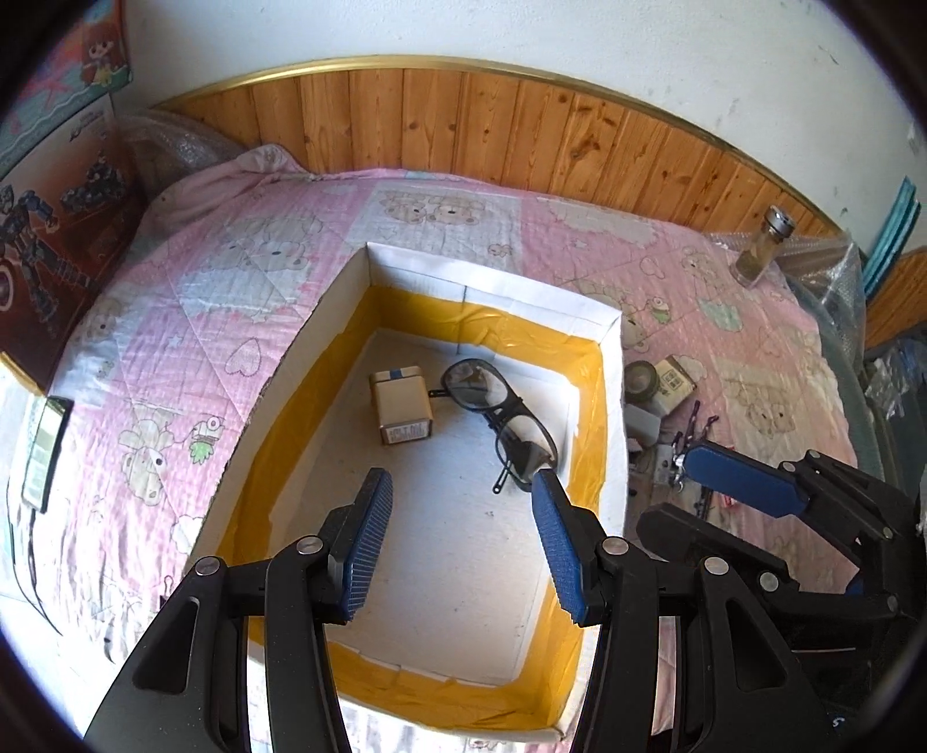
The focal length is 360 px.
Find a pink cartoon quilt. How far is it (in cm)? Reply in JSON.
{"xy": [192, 325], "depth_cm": 36.1}
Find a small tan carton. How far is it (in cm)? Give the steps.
Location: (404, 407)
Edge pixels: (396, 370), (408, 441)
Apparent size = √((408 − 396)² + (441 − 370)²) = 72 px
Actual size ≈ 6.2 cm
Depth = focal length × actual size / apparent size = 360 × 6.2 / 72 = 31.0 cm
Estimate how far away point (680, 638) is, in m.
0.054
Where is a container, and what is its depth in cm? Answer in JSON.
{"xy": [615, 371], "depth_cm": 25.2}
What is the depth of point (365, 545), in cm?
8.4
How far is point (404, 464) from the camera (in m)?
0.306
